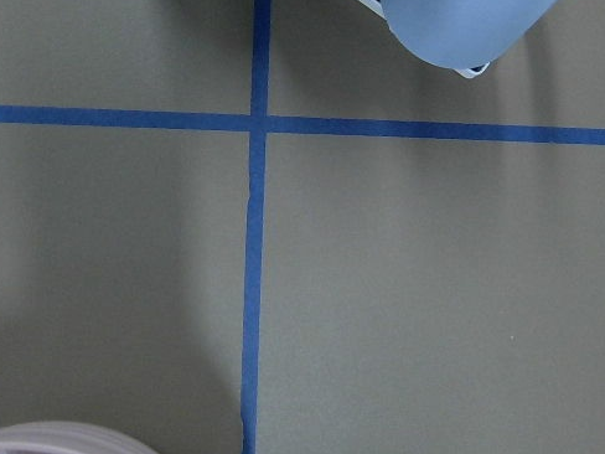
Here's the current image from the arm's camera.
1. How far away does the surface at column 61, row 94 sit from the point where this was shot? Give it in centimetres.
34.2 centimetres.
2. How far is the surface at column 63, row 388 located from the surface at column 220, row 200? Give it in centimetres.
14.9 centimetres.
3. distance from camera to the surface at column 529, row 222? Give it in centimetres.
35.4 centimetres.
